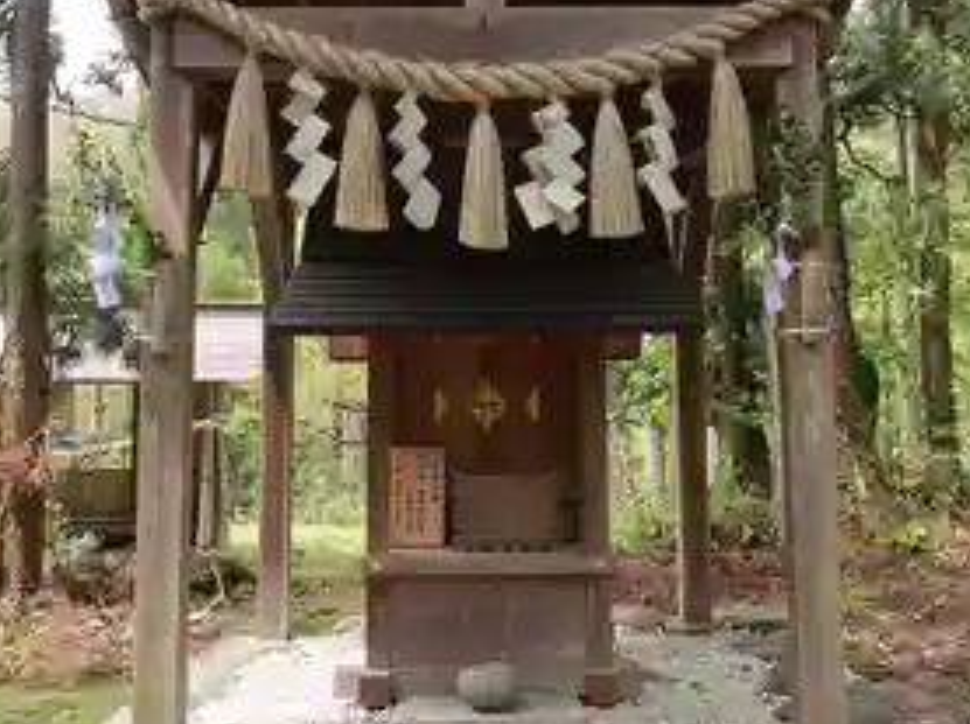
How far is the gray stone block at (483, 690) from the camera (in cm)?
482.8
